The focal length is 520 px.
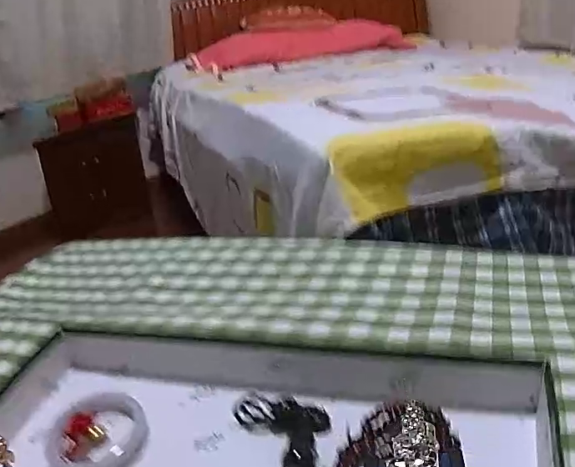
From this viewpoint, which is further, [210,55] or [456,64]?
[210,55]

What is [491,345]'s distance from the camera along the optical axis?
322 millimetres

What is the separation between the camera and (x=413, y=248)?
49.7 cm

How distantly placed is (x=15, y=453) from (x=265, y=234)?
1.767 ft

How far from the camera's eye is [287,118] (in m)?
0.718

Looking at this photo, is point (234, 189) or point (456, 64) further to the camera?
point (456, 64)

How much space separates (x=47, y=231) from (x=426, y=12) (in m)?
2.343

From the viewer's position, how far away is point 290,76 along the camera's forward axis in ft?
4.738

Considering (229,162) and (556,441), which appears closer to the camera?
(556,441)

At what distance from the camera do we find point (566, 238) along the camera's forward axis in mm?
658

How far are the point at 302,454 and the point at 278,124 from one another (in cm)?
52.0

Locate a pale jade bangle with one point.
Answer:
[99,439]

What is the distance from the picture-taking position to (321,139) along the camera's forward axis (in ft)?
1.924

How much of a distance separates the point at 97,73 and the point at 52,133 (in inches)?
13.87

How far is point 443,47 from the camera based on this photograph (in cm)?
232.2

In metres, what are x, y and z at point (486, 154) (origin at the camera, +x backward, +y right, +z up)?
(-0.583, 0.234, 0.102)

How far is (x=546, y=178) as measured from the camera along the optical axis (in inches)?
24.23

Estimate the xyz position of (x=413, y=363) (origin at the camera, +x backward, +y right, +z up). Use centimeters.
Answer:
(-25.9, 6.6, -6.8)
